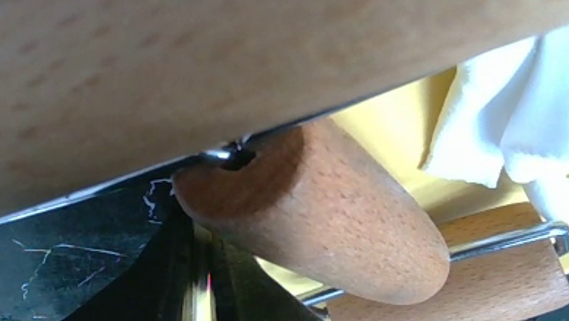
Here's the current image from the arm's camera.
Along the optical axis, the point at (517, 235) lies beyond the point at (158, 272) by 7.0 centimeters.
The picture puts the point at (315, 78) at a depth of 5.9 centimeters.
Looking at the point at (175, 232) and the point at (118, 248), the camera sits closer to the point at (175, 232).
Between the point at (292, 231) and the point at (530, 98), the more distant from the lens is the point at (530, 98).
